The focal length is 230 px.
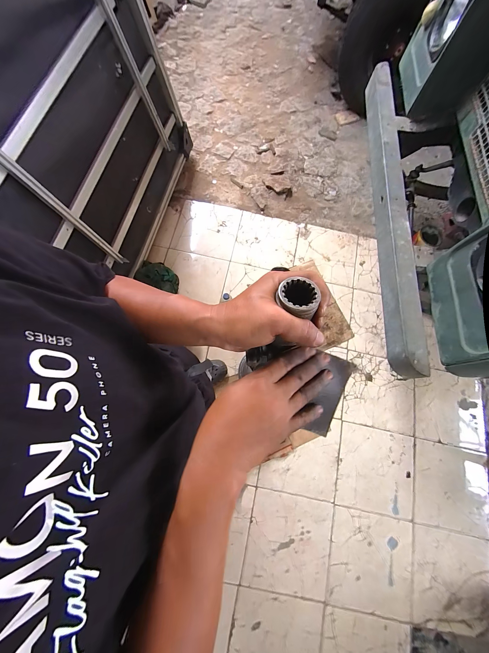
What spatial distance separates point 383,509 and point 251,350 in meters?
1.430

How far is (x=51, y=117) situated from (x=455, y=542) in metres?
2.480

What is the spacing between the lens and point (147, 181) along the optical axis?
1.307 meters

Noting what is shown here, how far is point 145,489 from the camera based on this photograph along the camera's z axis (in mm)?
201

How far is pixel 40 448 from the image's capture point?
0.447 ft

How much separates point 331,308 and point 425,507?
1114 millimetres

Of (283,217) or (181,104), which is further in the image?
(181,104)

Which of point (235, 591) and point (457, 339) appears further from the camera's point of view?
point (235, 591)

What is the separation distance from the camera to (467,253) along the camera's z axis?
0.694 meters

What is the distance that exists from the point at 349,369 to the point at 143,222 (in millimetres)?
1485

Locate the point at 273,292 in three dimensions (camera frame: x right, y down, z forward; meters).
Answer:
(0.028, -0.033, 0.220)

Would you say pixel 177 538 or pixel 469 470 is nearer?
pixel 177 538

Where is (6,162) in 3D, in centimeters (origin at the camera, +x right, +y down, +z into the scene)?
(-69.5, -48.0, 67.5)

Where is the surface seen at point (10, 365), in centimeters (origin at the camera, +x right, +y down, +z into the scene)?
(-14.1, 2.3, 13.8)

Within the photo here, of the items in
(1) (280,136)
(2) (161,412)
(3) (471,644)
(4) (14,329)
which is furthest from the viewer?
(1) (280,136)

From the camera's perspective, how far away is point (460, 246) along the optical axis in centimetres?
70.6

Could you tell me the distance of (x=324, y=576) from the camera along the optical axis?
1086mm

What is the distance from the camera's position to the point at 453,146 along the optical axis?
1.019m

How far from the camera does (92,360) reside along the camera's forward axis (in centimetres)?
19.1

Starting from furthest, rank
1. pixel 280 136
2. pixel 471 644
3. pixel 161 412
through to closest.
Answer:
pixel 280 136, pixel 471 644, pixel 161 412

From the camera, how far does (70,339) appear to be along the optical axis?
182 mm

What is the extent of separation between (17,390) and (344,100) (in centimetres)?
273.3

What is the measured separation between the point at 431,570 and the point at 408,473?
0.389 metres
